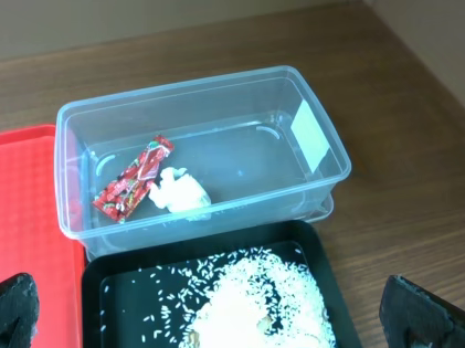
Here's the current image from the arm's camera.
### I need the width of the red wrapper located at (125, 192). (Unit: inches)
1.6 inches.

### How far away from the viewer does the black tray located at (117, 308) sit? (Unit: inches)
15.7 inches.

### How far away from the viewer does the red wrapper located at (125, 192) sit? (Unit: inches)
18.2 inches.

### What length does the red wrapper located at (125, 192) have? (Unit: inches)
5.1 inches.

